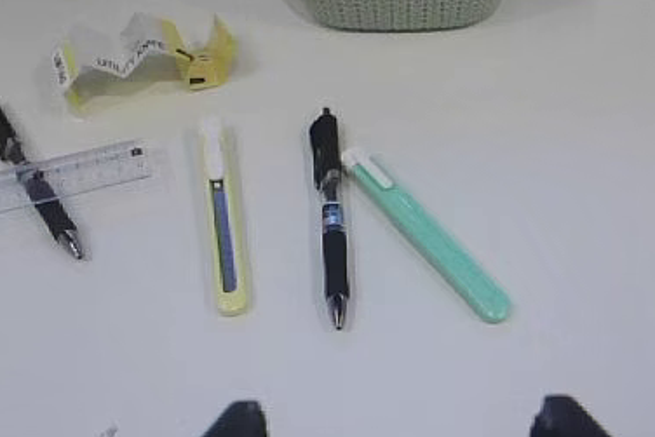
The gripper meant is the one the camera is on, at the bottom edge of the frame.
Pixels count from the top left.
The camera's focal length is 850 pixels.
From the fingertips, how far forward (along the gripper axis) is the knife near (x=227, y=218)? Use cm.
Roughly 29.7 cm ahead of the tips.
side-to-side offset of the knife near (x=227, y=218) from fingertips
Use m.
For the knife near (x=227, y=218): 0.078 m to the left.
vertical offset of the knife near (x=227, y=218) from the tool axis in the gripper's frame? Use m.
The TCP, moving up or down in gripper coordinates to center on the knife near (x=227, y=218), needs to go 0.092 m down.
